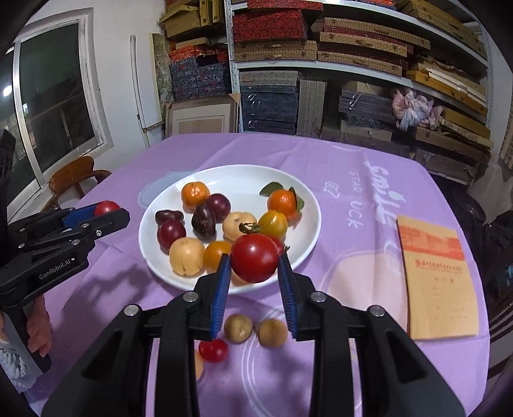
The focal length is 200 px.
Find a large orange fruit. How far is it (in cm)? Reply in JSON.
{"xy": [195, 193], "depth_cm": 29.3}
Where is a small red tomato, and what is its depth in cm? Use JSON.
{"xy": [107, 206], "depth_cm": 15.1}
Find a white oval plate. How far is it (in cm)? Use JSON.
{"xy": [241, 183], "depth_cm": 35.5}
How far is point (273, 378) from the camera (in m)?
0.131
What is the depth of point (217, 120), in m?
1.244
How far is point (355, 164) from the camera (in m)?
0.432
